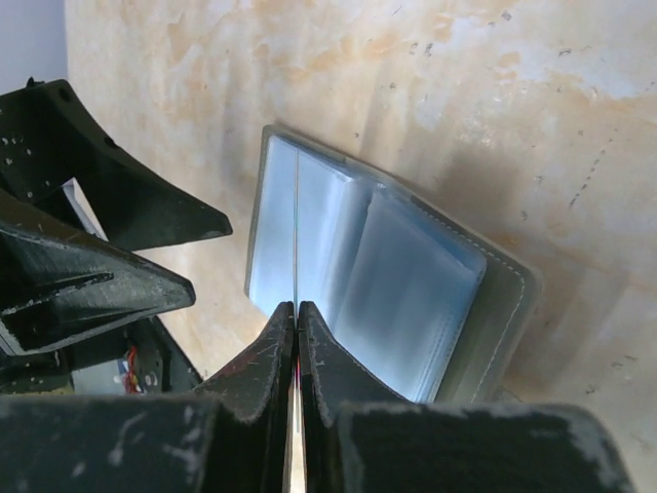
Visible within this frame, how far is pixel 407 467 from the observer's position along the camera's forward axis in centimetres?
3.1

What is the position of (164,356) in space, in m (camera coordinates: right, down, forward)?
(-0.148, 0.099, 0.392)

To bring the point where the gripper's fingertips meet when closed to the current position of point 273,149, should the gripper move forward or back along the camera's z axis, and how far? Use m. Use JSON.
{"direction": "forward", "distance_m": 0.065}

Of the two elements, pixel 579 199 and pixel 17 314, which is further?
pixel 17 314

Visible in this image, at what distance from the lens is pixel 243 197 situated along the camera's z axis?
26.6 cm

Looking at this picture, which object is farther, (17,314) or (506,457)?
(17,314)

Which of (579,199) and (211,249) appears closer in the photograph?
(579,199)

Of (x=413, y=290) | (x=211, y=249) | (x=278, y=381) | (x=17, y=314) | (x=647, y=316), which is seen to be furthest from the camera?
(x=211, y=249)

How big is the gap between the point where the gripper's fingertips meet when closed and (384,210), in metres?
0.049

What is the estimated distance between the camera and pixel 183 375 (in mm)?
381

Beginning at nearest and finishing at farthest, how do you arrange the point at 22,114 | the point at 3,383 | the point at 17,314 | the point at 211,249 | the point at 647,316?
the point at 647,316, the point at 17,314, the point at 22,114, the point at 211,249, the point at 3,383

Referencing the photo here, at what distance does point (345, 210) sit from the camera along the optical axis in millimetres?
185

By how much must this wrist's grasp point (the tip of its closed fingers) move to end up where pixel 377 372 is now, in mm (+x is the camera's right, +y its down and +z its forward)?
(28, 25, 17)

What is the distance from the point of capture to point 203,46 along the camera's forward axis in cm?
27.7

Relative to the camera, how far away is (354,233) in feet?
0.605

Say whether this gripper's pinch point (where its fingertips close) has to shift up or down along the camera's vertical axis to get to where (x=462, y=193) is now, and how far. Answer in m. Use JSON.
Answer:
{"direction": "up", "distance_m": 0.040}

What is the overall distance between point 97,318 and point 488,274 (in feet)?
0.542

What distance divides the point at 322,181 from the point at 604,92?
4.12 inches

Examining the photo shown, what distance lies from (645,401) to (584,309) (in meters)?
0.028

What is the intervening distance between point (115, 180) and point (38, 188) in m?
0.037

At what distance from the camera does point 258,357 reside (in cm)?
9.5

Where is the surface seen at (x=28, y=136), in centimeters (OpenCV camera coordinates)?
(-15.1, -5.5, 21.5)

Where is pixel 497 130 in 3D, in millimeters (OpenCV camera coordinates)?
(54, -37, 144)

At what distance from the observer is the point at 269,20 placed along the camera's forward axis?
0.733 ft

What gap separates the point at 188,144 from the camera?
312 mm

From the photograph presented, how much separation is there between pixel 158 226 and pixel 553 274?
20.1cm

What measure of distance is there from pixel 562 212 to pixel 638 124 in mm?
29
